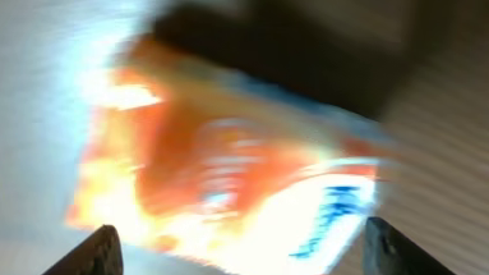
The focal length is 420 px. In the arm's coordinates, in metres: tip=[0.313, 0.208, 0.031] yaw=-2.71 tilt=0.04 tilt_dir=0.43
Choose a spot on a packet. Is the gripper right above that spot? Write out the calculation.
Packet: at (227, 170)
Going straight down, the gripper lands at: (235, 223)
Error right in the picture ≈ -0.001 m
Error up in the picture ≈ 0.014 m
Picture right, in the arm's axes = (cos(yaw), sin(yaw)) = (cos(-2.71), sin(-2.71)) = (-0.908, -0.418)
Picture up, in the arm's axes = (-sin(yaw), cos(yaw)) = (0.418, -0.908)
Move = error right × picture right + error up × picture up = -0.001 × (-0.908, -0.418) + 0.014 × (0.418, -0.908) = (0.007, -0.012) m
Target = tip + move = (0.313, 0.208) + (0.007, -0.012) = (0.320, 0.196) m
Length of the move = √(0.007² + (-0.012)²) = 0.014 m
Lined up (within 0.02 m)? 0.014 < 0.02, so yes
